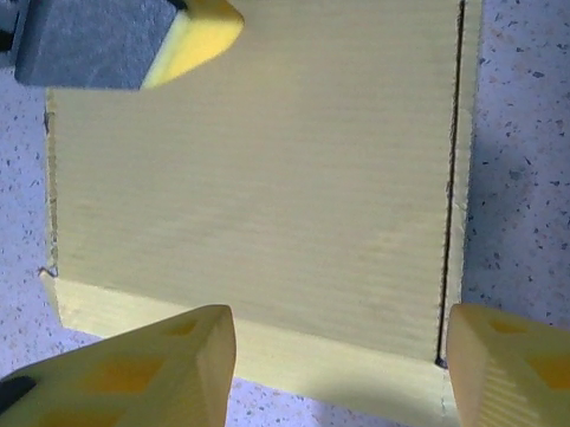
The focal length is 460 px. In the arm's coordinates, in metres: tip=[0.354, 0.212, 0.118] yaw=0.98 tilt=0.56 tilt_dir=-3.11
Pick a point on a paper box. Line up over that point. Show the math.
Paper box: pixel (260, 188)
Spot straight below the gripper: (412, 249)
Error right in the picture ≈ -0.061 m
Error up in the picture ≈ 0.021 m
Picture right, in the arm's axes = (cos(yaw), sin(yaw)) = (cos(0.98), sin(0.98)) = (0.557, 0.830)
Picture up, in the arm's axes = (-sin(yaw), cos(yaw)) = (-0.830, 0.557)
Move = error right * picture right + error up * picture up = -0.061 * (0.557, 0.830) + 0.021 * (-0.830, 0.557) = (-0.051, -0.039) m
Goal = tip + move = (0.354, 0.212) + (-0.051, -0.039) = (0.303, 0.173) m
Length of the move = sqrt((-0.051)^2 + (-0.039)^2) = 0.064 m
Lined up before the move (within 0.02 m)? 0.064 >= 0.02, so no
